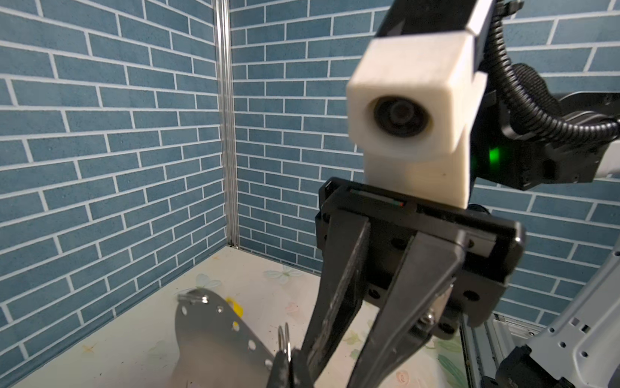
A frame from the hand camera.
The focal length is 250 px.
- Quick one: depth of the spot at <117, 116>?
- ~0.508 m
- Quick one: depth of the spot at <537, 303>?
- ~0.620 m
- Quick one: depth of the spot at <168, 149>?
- ~0.631 m
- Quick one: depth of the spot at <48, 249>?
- ~0.418 m
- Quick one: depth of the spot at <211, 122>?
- ~0.761 m
